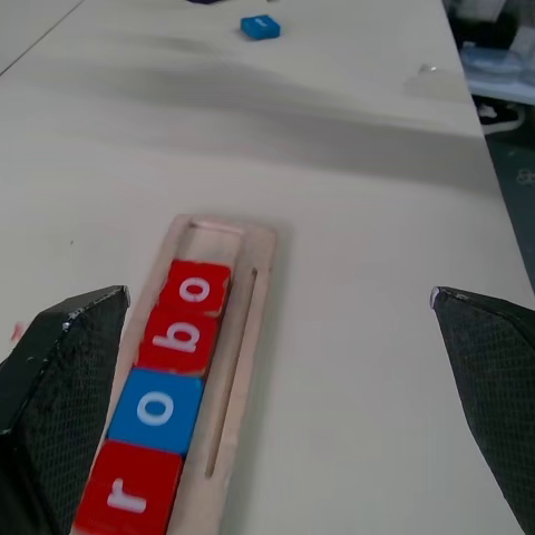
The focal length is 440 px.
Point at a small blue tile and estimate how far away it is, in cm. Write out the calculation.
Position in the image: (261, 27)
Edges: (240, 30), (278, 25)
Apparent span = √((278 − 240)² + (30 − 25)²) = 38 px
Physical span ≈ 3.5 cm
Distance = focal length × physical span ÷ apparent span = 440 × 3.5 ÷ 38 = 40.5 cm
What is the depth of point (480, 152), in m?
0.313
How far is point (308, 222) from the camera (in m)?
0.253
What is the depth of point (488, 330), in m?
0.080
